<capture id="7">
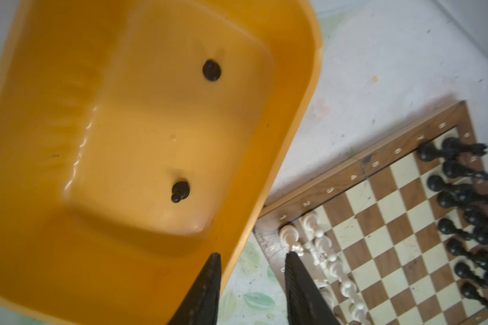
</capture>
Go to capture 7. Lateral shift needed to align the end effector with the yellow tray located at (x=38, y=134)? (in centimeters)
Left by 15.1 cm.
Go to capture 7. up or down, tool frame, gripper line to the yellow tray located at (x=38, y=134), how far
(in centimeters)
Up by 3.4 cm.
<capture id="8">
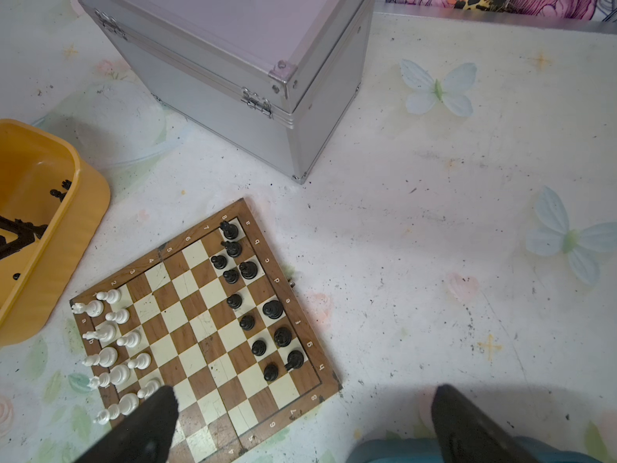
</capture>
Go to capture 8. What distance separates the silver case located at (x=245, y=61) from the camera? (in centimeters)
19.8 cm.
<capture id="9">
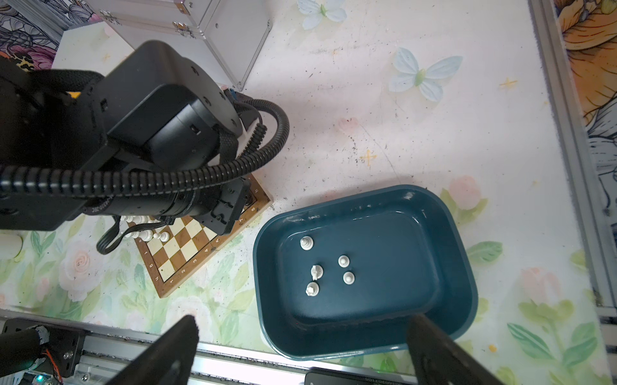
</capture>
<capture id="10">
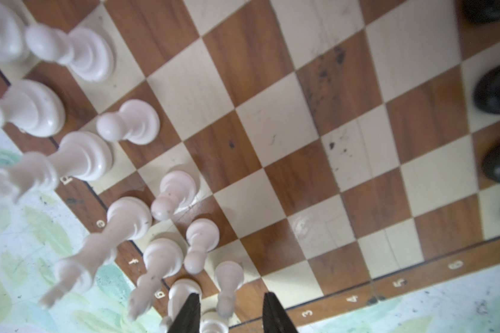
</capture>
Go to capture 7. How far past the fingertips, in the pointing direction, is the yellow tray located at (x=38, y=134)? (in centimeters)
7.1 cm.
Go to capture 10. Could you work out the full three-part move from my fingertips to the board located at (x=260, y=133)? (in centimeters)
Right by 1.3 cm / up by 7.0 cm / forward by 2.1 cm.
